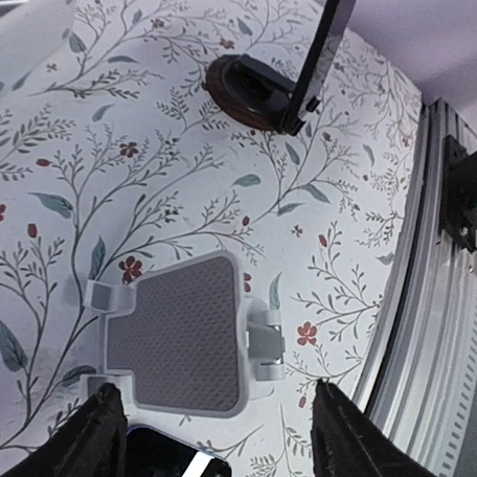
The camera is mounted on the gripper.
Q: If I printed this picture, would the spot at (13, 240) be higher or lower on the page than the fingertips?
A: higher
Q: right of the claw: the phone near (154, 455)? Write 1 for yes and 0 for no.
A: 0
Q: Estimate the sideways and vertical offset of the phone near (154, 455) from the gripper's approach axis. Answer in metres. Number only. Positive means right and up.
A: -0.036, -0.103
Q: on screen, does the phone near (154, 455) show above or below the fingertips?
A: below
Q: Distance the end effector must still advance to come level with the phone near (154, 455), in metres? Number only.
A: 0.033
